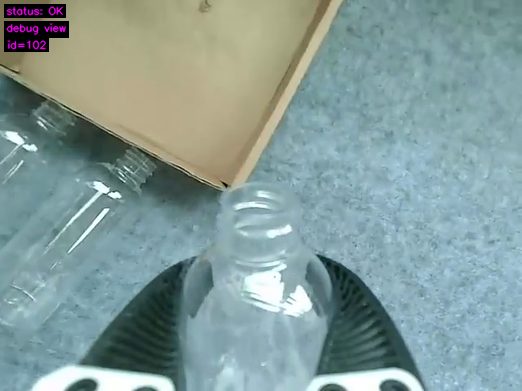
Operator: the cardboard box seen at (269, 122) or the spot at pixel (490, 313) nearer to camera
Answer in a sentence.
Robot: It looks like the cardboard box seen at (269, 122) is nearer.
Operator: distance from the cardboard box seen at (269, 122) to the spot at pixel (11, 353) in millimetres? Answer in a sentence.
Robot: That's roughly 207mm.
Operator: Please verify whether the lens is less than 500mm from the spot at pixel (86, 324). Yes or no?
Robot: Yes.
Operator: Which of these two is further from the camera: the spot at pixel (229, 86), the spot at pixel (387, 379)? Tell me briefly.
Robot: the spot at pixel (229, 86)
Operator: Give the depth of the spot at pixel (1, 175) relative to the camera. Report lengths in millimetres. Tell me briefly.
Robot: Roughly 216mm from the viewpoint.
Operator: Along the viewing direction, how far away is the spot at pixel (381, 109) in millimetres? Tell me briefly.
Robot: Looks like 248mm.
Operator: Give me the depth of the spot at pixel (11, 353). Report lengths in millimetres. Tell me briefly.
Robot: Roughly 220mm from the viewpoint.
